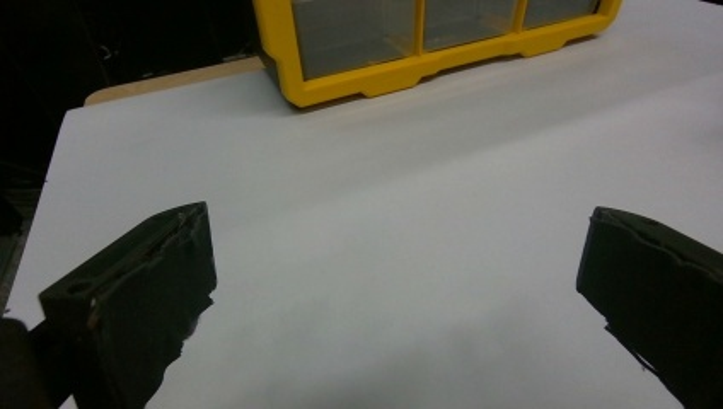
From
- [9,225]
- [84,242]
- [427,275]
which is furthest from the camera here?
[9,225]

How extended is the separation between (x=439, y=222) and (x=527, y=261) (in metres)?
0.056

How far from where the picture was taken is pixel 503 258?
0.694 feet

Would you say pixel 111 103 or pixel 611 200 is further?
pixel 111 103

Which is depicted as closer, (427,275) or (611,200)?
(427,275)

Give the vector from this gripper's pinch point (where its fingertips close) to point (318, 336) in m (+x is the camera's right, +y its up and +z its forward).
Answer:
(-0.031, -0.058, 0.070)

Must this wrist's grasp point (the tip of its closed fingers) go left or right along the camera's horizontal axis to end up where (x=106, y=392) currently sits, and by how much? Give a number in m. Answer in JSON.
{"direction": "left", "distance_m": 0.049}

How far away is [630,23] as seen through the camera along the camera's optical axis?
1.534 ft

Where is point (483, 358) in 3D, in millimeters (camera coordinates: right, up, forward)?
(56, -71, 171)

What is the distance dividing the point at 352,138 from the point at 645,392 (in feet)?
0.786

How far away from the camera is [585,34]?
0.423 metres

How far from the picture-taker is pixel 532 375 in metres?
0.164

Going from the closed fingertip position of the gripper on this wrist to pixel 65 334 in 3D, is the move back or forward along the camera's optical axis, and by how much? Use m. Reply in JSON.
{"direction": "back", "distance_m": 0.059}

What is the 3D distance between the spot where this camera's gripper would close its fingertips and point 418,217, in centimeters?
12.8

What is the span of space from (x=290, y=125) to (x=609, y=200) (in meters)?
0.251

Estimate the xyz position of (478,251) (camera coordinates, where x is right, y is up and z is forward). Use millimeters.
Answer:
(68, -27, 216)

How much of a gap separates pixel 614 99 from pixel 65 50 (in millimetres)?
1394

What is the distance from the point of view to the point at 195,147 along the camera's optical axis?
0.310m

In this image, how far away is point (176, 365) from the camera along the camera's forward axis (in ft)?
0.576

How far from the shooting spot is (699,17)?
1.524 ft

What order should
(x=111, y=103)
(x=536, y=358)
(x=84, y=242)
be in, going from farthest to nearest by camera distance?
(x=111, y=103) > (x=84, y=242) > (x=536, y=358)

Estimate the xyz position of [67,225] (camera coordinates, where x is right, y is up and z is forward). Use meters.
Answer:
(-0.200, -0.014, 0.249)

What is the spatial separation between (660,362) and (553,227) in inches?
6.53

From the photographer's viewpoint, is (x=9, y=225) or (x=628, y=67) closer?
(x=628, y=67)

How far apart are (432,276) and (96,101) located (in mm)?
447

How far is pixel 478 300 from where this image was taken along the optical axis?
19.3cm

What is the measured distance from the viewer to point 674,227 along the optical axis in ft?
0.729
